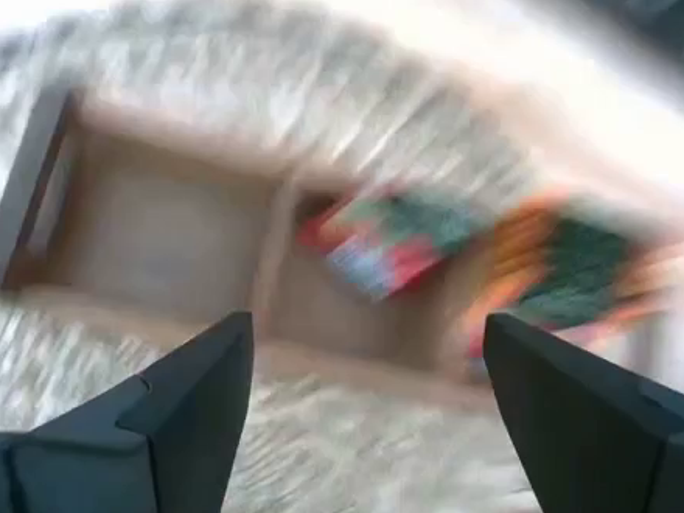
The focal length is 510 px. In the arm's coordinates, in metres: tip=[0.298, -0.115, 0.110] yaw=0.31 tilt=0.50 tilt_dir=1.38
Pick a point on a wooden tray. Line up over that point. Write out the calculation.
Wooden tray: at (153, 215)
Where the gripper would land: (278, 302)
Gap right in the image: about -0.054 m
Gap up in the image: about 0.037 m
Image right, in the arm's axes = (cos(yaw), sin(yaw)) = (cos(0.31), sin(0.31)) = (0.952, 0.305)
Image up, in the arm's axes = (-sin(yaw), cos(yaw)) = (-0.305, 0.952)
Move = gap right * image right + gap up * image up = -0.054 * (0.952, 0.305) + 0.037 * (-0.305, 0.952) = (-0.063, 0.019) m
Goal = tip + move = (0.298, -0.115) + (-0.063, 0.019) = (0.235, -0.096) m
Length of the move = sqrt((-0.063)^2 + 0.019^2) = 0.066 m
Lined up before moving (within 0.02 m)? 0.066 >= 0.02, so no
